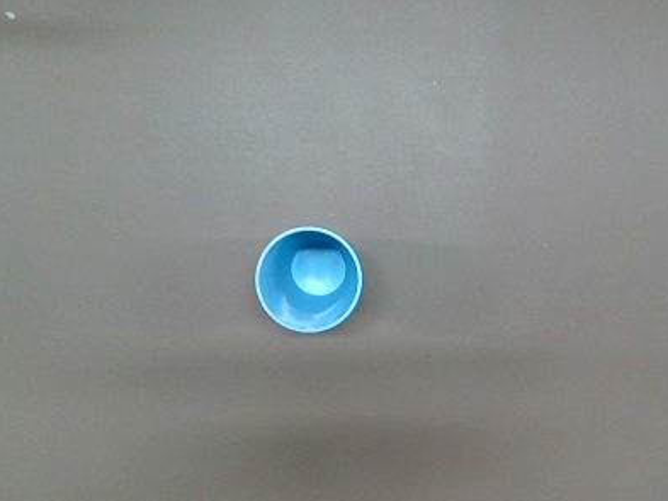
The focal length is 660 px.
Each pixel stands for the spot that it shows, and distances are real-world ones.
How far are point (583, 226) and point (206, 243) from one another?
13.37 inches

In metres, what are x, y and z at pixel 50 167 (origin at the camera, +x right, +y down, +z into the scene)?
(-0.241, -0.070, 0.600)

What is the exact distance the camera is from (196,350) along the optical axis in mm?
611

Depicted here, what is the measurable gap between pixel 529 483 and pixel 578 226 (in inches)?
9.92

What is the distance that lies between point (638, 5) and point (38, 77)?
20.32 inches

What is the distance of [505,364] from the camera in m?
0.599

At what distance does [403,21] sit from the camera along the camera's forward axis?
22.60 inches

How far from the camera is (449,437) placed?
608 mm

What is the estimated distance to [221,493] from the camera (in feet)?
2.043

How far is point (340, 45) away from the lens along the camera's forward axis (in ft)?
1.898

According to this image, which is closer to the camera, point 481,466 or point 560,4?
point 560,4

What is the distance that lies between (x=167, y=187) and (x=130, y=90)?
8.5 cm

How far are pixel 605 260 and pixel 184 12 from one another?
42.6cm

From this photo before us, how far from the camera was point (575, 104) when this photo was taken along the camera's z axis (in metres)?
0.573

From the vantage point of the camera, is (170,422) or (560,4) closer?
(560,4)

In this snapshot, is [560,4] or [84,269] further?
[84,269]

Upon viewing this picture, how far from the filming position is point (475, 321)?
0.596 metres

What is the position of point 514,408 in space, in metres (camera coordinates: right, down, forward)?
(0.171, 0.150, 0.602)

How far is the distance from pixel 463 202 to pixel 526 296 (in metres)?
0.104

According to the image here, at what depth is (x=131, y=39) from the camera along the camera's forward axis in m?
0.586

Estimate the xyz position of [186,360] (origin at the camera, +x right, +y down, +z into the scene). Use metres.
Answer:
(-0.133, 0.101, 0.612)
